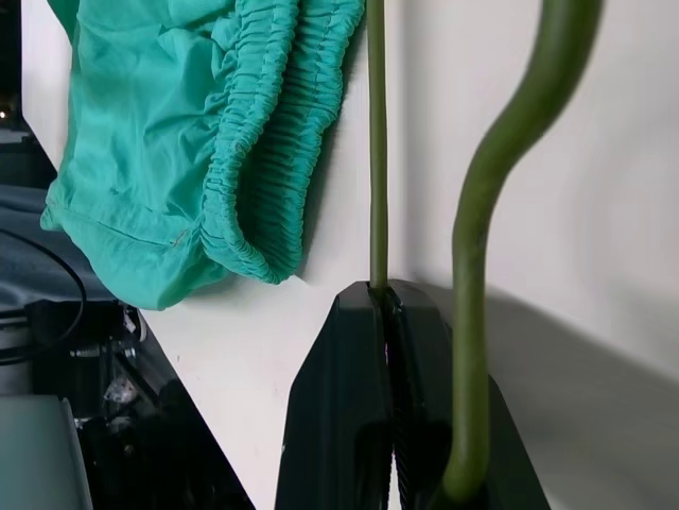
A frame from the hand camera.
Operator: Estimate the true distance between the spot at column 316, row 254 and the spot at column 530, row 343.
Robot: about 6.3 centimeters
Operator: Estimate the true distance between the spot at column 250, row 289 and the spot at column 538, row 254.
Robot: about 10.0 centimeters
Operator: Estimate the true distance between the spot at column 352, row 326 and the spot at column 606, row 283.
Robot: about 4.4 centimeters
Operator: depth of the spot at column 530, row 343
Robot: about 8.0 centimeters
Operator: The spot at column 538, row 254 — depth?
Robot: about 7.9 centimeters
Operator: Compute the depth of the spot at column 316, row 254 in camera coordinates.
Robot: about 12.3 centimeters
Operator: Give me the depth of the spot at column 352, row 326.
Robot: about 7.1 centimeters
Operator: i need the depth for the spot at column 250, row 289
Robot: about 15.0 centimeters
